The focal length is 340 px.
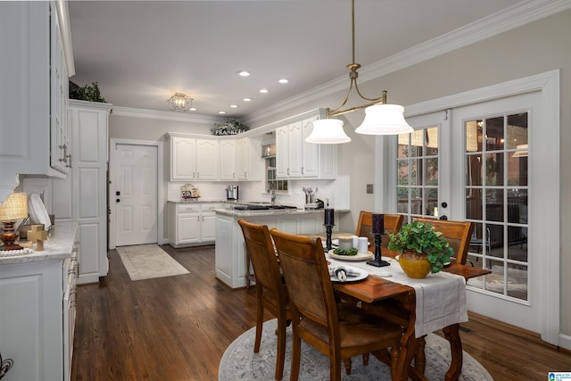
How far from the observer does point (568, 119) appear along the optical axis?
2549mm

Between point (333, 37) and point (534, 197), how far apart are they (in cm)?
227

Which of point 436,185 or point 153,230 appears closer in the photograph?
point 436,185

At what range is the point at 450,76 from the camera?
3.34 m

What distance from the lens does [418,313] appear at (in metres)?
1.74

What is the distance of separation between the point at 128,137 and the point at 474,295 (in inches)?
240

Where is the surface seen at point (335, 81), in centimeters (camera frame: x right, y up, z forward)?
(68, 146, 460)

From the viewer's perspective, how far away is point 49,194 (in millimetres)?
3896

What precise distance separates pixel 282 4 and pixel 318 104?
2.37 m

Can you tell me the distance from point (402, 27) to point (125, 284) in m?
4.14

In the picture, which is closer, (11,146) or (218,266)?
(11,146)

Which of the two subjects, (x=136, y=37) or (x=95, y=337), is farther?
(x=136, y=37)

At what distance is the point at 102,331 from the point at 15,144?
1.84 m

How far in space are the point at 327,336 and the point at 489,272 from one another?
3.63 feet

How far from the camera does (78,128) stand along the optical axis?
4.08 m

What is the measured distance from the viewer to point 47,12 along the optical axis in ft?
5.83

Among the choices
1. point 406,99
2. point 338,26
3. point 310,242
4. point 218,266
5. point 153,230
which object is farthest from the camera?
point 153,230

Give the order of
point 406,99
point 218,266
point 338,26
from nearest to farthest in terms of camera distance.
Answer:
point 338,26, point 406,99, point 218,266

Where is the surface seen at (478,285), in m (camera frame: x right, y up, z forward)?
(1.82, -0.89, 3.23)

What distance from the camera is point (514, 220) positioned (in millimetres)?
2945

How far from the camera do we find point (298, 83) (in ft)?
15.7

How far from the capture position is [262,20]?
300 cm

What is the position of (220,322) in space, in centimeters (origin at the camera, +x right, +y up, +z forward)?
(-58, -118, 307)
